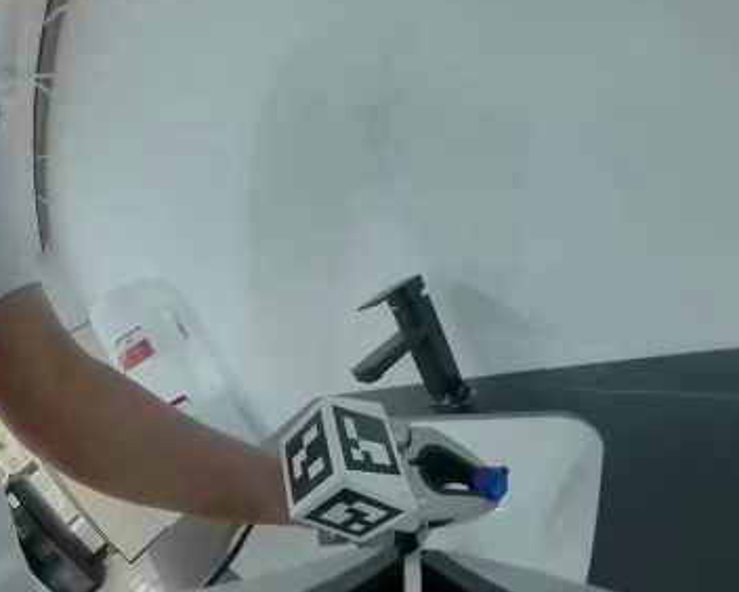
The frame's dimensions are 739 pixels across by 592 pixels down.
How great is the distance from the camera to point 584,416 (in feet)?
0.864

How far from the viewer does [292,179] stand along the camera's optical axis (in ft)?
1.796

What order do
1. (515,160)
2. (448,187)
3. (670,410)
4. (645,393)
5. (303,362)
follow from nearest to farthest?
1. (670,410)
2. (645,393)
3. (515,160)
4. (448,187)
5. (303,362)

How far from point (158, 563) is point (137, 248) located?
1018 mm

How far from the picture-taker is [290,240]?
1.955ft

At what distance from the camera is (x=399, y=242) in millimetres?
469

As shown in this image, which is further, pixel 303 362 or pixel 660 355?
pixel 303 362

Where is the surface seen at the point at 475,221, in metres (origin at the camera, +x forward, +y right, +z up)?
(0.396, 0.130, 0.098)

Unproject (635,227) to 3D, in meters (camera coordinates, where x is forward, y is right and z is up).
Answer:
(0.285, 0.280, 0.093)

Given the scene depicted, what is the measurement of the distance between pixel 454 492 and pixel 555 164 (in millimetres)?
359

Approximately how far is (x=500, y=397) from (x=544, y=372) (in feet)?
0.239

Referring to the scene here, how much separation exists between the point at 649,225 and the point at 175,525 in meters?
0.795

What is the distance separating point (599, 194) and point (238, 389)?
999mm

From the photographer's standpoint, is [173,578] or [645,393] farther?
[173,578]

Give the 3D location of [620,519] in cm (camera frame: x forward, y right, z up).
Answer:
(14.3, 17.8, -14.8)

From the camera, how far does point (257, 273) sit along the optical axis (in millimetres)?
683

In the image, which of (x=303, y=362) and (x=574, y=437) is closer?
(x=574, y=437)

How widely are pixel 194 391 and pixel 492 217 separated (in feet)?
3.247

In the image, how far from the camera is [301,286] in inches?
24.35

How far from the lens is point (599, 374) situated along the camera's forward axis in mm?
315

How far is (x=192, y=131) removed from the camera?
26.07 inches

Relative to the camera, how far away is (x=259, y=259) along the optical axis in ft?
2.175

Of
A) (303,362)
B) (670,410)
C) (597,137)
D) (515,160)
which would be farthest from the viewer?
(303,362)
